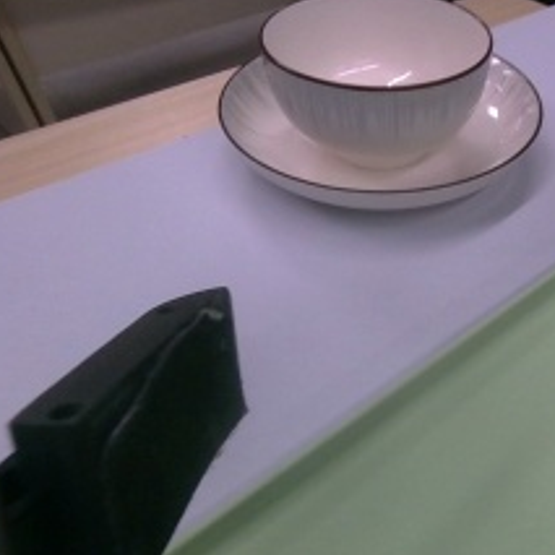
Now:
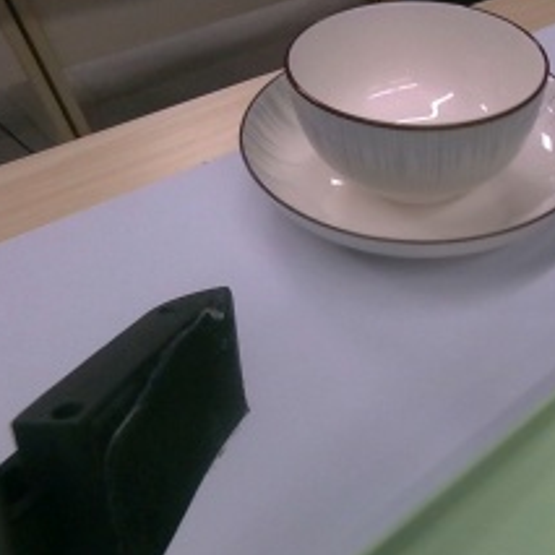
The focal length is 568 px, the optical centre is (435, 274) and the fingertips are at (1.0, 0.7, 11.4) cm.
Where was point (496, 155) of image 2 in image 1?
[446, 117]
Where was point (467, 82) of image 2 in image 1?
[421, 61]
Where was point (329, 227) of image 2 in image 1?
[303, 182]
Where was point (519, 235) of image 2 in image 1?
[469, 185]
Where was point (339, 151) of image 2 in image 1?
[308, 115]
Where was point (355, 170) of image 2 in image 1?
[323, 132]
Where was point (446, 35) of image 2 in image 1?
[403, 18]
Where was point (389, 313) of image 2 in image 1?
[357, 257]
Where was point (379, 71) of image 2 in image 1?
[344, 51]
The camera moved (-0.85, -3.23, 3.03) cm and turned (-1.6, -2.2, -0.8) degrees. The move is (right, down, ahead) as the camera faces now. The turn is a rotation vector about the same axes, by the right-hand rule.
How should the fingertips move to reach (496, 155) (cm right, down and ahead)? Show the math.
In image 1: (446, 117)
Lens distortion: small
With the camera's turn undone = (446, 117) rotated by (1.6, 2.2, 0.8) degrees = (470, 100)
Disparity in y = 100 - 155 = -55 px
Pixels from centre = 100 - 274 = -174 px
Depth = (focal length * move down - pixels from centre * move ahead) / disparity = (568 * (-3.23) - (-174) * 3.03) / (-55) = (-1834.64 - (-527.22)) / (-55) = -1307.42 / (-55) = 23.8 cm
Right of the camera = (x - centre x) * depth / focal length = (496 - 435) * 23.8 / 568 = 2.6 cm
Down from the camera = (y - centre y) * depth / focal length = (155 - 274) * 23.8 / 568 = -5.0 cm
From the fingertips = (right, down, depth) - fingertips = (2.6, -5.0, 23.8) - (1.0, 0.7, 11.4) = (1.6, -5.7, 12.4) cm
Would closing now pinch that exact spot? no
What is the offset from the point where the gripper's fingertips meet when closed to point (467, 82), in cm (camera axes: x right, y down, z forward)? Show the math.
In image 1: (421, 61)
Lens distortion: small
With the camera's turn undone = (421, 61) rotated by (1.6, 2.2, 0.8) degrees = (446, 43)
Disparity in y = 43 - 82 = -39 px
Pixels from centre = 43 - 274 = -231 px
Depth = (focal length * move down - pixels from centre * move ahead) / disparity = (568 * (-3.23) - (-231) * 3.03) / (-39) = (-1834.64 - (-699.93)) / (-39) = -1134.71 / (-39) = 29.1 cm
Right of the camera = (x - centre x) * depth / focal length = (467 - 435) * 29.1 / 568 = 1.6 cm
Down from the camera = (y - centre y) * depth / focal length = (82 - 274) * 29.1 / 568 = -9.8 cm
From the fingertips = (right, down, depth) - fingertips = (1.6, -9.8, 29.1) - (1.0, 0.7, 11.4) = (0.6, -10.5, 17.7) cm
Would closing now pinch that exact spot? no
